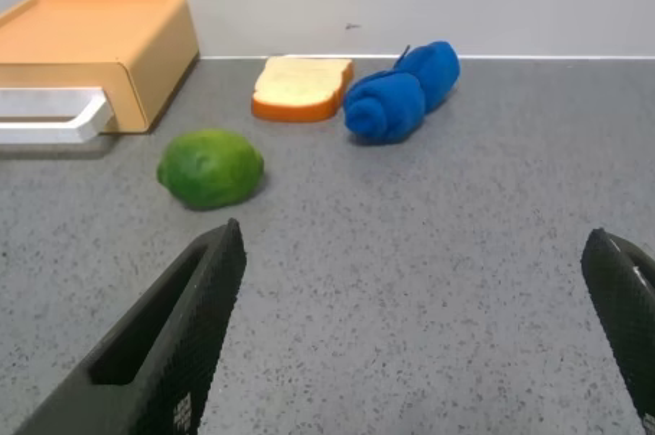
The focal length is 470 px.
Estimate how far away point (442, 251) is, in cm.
33.5
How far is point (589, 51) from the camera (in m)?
0.580
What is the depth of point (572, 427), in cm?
23.8
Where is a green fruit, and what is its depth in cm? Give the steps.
Location: (209, 170)
Edges: (157, 169), (261, 169)
Size in the image = 261 − 157 = 104 px
Physical size ≈ 7.8 cm
Distance = focal length × physical size / size in the image = 470 × 7.8 / 104 = 35.2 cm
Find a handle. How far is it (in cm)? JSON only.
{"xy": [78, 104], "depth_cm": 43.2}
